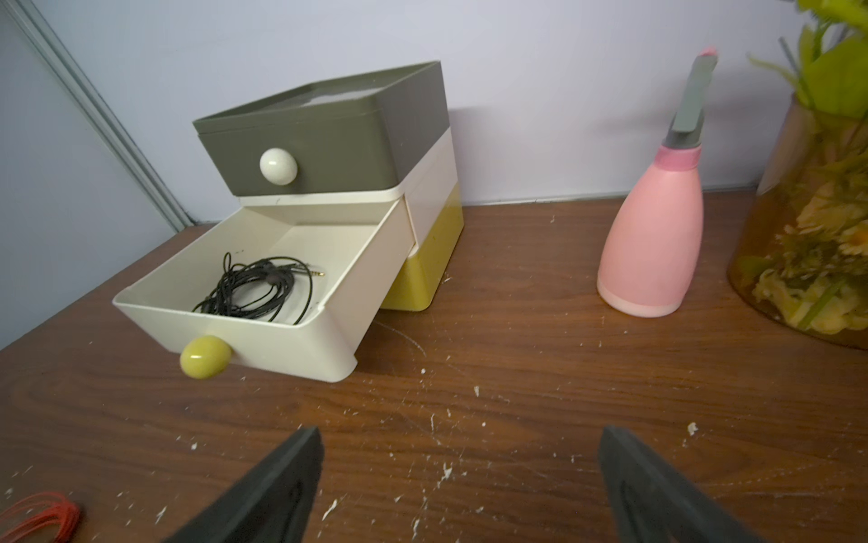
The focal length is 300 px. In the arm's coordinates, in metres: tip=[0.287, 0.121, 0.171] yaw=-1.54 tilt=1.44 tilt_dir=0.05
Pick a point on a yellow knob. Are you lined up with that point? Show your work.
Yellow knob: pixel (206, 355)
Going straight down, the gripper lands: below the picture
Gap right in the picture ≈ -0.188 m
Gap up in the picture ≈ 0.100 m
Picture right, in the arm's axes = (cos(yaw), sin(yaw)) = (cos(-1.54), sin(-1.54)) = (0.031, -1.000)
Picture up, in the arm's axes = (-sin(yaw), cos(yaw)) = (1.000, 0.031)
Move = gap right × picture right + gap up × picture up = -0.188 × (0.031, -1.000) + 0.100 × (1.000, 0.031) = (0.094, 0.191) m
New position = tip + move = (0.287, 0.121) + (0.094, 0.191) = (0.381, 0.312) m
Distance to move = √(0.094² + 0.191²) = 0.213 m
Lined up (within 0.02 m)? 0.213 ≥ 0.02, so no
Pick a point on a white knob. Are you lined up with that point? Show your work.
White knob: pixel (278, 166)
Going straight down, the gripper lands: below the picture
Gap right in the picture ≈ -0.148 m
Gap up in the picture ≈ 0.223 m
Picture right, in the arm's axes = (cos(yaw), sin(yaw)) = (cos(-1.54), sin(-1.54)) = (0.031, -1.000)
Picture up, in the arm's axes = (-sin(yaw), cos(yaw)) = (1.000, 0.031)
Move = gap right × picture right + gap up × picture up = -0.148 × (0.031, -1.000) + 0.223 × (1.000, 0.031) = (0.218, 0.155) m
New position = tip + move = (0.287, 0.121) + (0.218, 0.155) = (0.505, 0.276) m
Distance to move = √(0.218² + 0.155²) = 0.267 m
Lined up (within 0.02 m)? 0.267 ≥ 0.02, so no
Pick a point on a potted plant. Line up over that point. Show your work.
Potted plant: pixel (800, 261)
Going straight down, the gripper lands: below the picture
Gap right in the picture ≈ 0.287 m
Gap up in the picture ≈ 0.173 m
Picture right, in the arm's axes = (cos(yaw), sin(yaw)) = (cos(-1.54), sin(-1.54)) = (0.031, -1.000)
Picture up, in the arm's axes = (-sin(yaw), cos(yaw)) = (1.000, 0.031)
Move = gap right × picture right + gap up × picture up = 0.287 × (0.031, -1.000) + 0.173 × (1.000, 0.031) = (0.182, -0.282) m
New position = tip + move = (0.287, 0.121) + (0.182, -0.282) = (0.469, -0.161) m
Distance to move = √(0.182² + (-0.282)²) = 0.336 m
Lined up before moving (within 0.02 m)? 0.336 ≥ 0.02, so no
